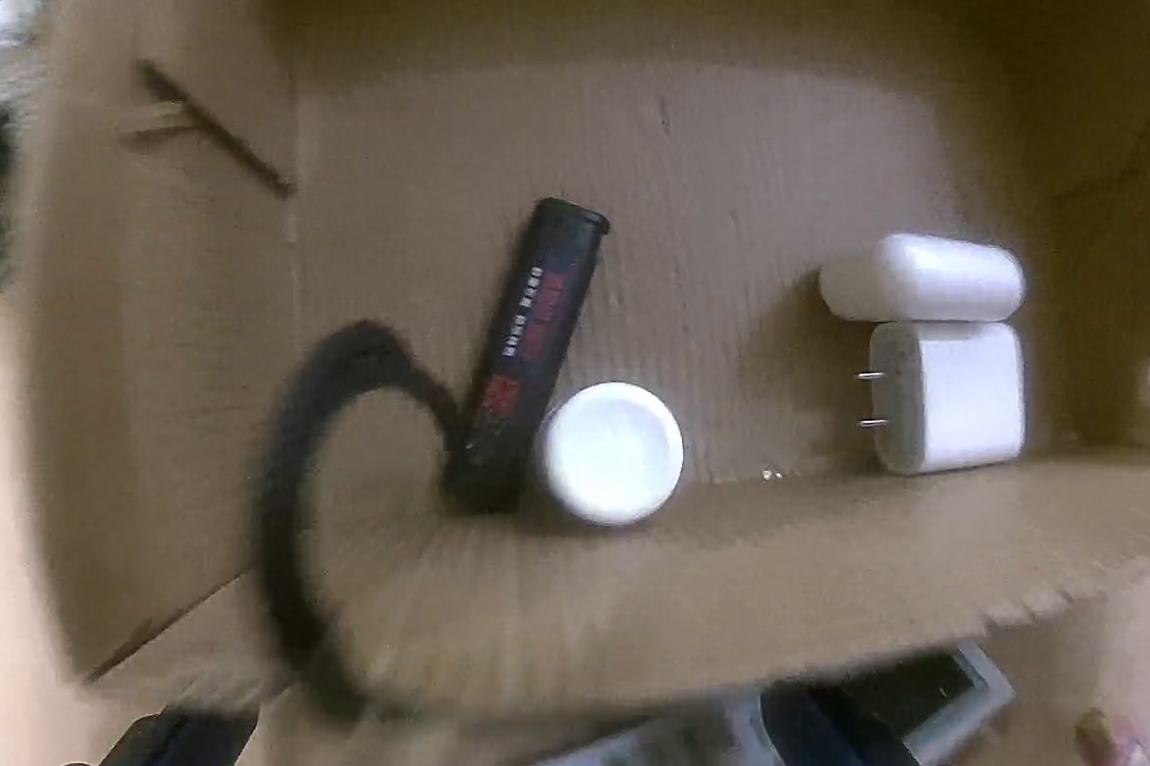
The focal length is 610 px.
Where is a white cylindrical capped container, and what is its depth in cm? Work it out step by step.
Location: (610, 450)
Edges: (557, 501), (667, 408)
Size in the image = √((667 − 557)² + (501 − 408)²) = 144 px
True size ≈ 2.3 cm
Distance from the camera = focal length × true size / size in the image = 610 × 2.3 / 144 = 9.7 cm
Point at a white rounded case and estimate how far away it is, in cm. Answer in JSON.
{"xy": [919, 279], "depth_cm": 9.9}
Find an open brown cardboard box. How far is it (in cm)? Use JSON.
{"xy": [713, 131], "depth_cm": 13.1}
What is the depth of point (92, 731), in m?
0.126
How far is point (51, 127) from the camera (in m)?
0.057
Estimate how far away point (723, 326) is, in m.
0.135
